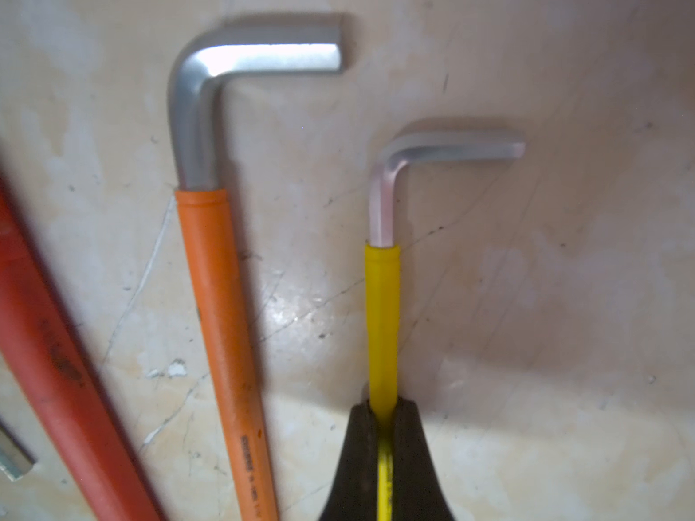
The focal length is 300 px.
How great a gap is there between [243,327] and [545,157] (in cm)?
9.0

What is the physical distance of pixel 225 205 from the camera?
7.8 centimetres

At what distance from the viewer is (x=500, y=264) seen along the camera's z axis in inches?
3.03

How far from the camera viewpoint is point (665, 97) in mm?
60

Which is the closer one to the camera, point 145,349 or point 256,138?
point 256,138

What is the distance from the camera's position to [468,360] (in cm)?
8.8

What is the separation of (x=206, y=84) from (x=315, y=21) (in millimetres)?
28

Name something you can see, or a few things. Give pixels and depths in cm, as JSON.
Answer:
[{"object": "desktop", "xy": [597, 319], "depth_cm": 7.7}, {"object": "yellow-sleeved hex key", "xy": [382, 319], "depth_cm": 8.0}, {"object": "orange-sleeved key", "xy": [214, 296], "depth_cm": 8.2}]

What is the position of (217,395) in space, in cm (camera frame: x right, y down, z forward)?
(-3.8, 3.7, 9.4)

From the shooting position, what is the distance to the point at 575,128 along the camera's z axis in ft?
0.211

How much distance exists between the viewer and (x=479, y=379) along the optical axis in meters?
0.089

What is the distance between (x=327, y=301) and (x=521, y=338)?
5.8 cm

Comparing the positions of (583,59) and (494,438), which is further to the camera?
(494,438)

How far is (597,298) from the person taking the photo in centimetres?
7.5

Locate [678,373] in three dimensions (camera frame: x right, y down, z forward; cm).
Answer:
(9.8, 3.1, 7.8)

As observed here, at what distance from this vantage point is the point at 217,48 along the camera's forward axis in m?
0.068
